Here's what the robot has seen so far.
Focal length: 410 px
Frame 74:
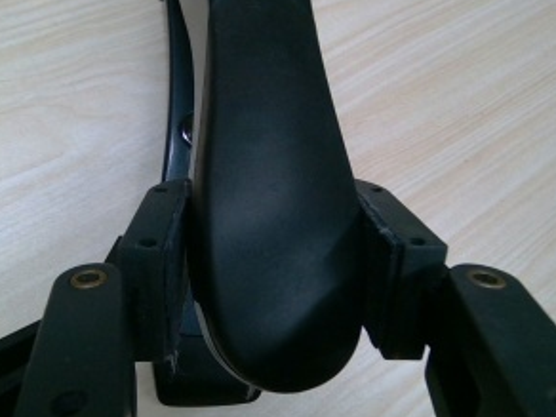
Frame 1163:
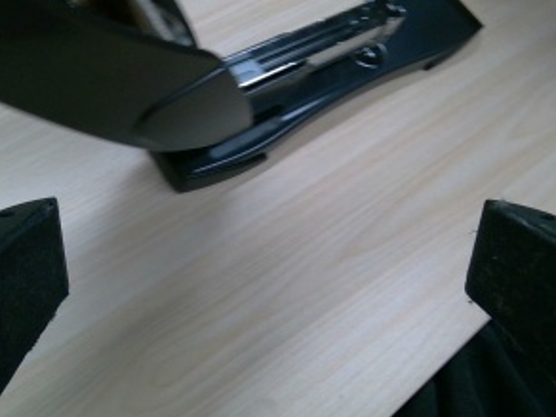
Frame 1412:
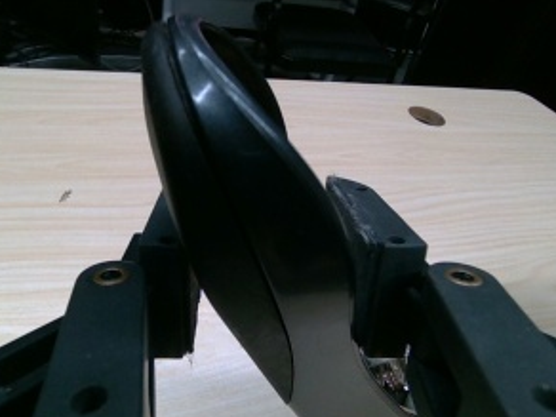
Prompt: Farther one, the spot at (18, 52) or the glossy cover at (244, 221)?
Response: spot at (18, 52)

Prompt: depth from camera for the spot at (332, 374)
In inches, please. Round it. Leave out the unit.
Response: 3

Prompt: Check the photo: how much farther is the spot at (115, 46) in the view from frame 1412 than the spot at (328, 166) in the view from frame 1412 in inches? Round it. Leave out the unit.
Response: 56

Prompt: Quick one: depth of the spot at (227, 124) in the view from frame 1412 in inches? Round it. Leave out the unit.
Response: 2

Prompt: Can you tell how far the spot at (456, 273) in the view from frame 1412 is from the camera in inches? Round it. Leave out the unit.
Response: 3

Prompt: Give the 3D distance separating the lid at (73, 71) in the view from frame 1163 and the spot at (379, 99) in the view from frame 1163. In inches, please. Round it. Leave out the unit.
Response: 8

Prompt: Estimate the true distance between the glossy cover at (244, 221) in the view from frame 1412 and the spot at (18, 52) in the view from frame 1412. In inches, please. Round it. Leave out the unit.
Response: 80

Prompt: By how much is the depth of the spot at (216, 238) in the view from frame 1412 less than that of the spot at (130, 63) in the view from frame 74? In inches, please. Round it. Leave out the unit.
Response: 5

